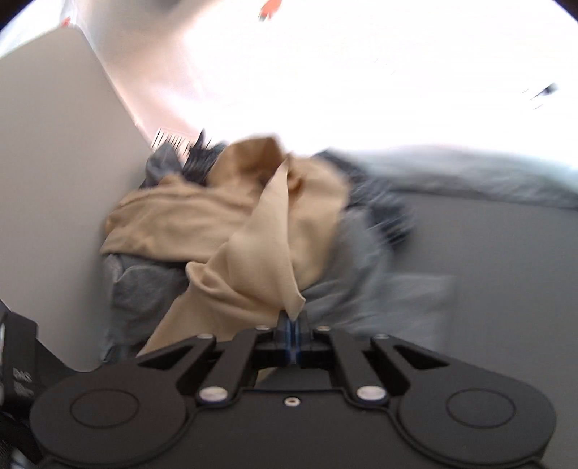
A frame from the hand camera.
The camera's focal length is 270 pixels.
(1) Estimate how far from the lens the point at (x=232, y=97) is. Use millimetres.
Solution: Roughly 386 millimetres
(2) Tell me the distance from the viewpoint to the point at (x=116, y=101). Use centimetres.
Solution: Roughly 34.3 centimetres
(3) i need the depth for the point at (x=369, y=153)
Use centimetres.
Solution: Roughly 37.6 centimetres
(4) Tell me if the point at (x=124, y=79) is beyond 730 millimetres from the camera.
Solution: Nope
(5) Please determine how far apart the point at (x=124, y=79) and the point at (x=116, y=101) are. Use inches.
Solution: Roughly 2.2 inches
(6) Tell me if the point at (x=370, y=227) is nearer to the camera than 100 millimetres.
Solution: Nope
